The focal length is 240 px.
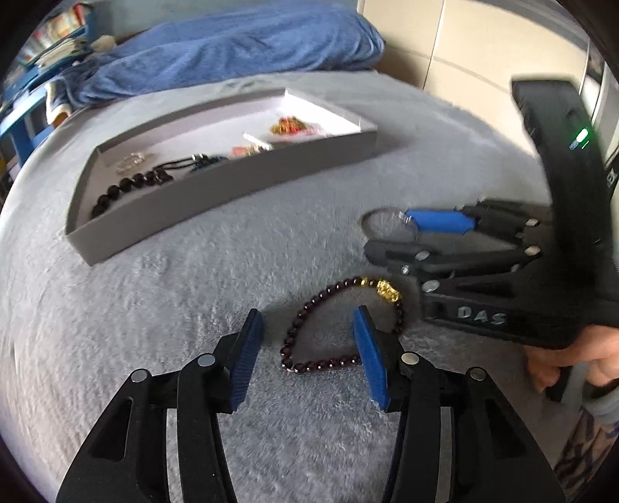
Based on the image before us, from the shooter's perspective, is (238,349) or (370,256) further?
(370,256)

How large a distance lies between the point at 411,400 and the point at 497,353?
0.347 feet

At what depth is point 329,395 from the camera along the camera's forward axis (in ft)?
0.316

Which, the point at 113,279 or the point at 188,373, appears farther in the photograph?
the point at 113,279

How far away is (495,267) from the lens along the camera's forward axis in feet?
0.288

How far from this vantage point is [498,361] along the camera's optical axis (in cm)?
10.4

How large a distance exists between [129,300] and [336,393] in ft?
0.425

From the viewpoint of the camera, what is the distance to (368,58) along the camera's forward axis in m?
0.692

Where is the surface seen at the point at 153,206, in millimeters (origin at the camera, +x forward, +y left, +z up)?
(131, 103, 32)

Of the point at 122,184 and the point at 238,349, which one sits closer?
the point at 238,349

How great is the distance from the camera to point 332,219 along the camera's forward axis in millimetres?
169

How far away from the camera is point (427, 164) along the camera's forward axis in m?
0.248

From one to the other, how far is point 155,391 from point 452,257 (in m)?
0.139

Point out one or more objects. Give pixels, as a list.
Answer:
- dark red bead bracelet [309,328]

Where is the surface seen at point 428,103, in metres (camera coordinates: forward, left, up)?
(0.515, -0.339, 0.434)

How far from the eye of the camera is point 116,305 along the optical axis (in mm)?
110

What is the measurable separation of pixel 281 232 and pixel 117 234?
11.9 cm

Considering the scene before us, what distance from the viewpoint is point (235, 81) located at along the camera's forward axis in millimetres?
512
